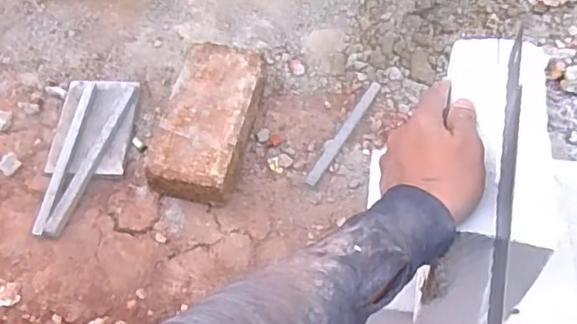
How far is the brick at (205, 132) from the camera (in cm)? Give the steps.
Edges: (228, 45), (181, 198)
Physical size ~ 20.7 cm
Size in the image = sqrt((228 - 181)**2 + (198 - 45)**2) = 160 px
Focal length ~ 570 px
Distance from the camera = focal length * physical size / size in the image = 570 * 20.7 / 160 = 73.7 cm
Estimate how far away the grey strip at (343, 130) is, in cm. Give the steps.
Edges: (378, 82), (307, 184)
Physical size ~ 16.6 cm
Size in the image = sqrt((378 - 307)**2 + (184 - 82)**2) = 124 px
Distance from the camera = focal length * physical size / size in the image = 570 * 16.6 / 124 = 76.3 cm
